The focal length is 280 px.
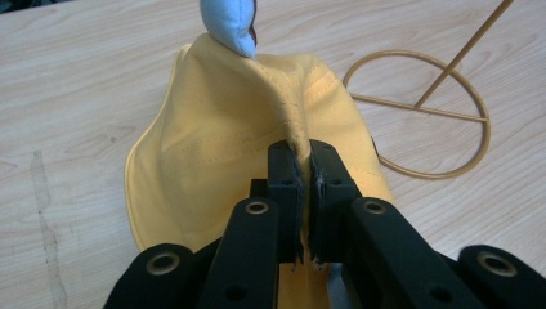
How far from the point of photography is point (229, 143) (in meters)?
0.146

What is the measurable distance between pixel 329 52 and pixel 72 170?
28.3 centimetres

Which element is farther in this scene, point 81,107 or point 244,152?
point 81,107

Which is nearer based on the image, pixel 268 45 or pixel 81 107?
pixel 81 107

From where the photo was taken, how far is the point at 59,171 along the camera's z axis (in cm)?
23.5

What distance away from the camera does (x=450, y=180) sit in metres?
0.260

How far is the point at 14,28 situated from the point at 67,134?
0.155 meters

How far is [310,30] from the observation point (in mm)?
333

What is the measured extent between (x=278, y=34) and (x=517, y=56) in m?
0.295

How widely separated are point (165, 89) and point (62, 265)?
17.3 cm

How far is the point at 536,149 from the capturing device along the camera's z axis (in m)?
0.284

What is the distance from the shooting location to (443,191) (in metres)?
0.255

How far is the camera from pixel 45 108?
260 millimetres

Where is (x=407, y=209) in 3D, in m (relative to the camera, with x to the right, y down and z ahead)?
(0.120, 0.049, 0.245)

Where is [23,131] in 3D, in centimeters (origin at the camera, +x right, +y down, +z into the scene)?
(-22.3, -2.0, 24.8)

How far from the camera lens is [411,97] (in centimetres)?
30.0

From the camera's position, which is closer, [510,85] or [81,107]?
[81,107]
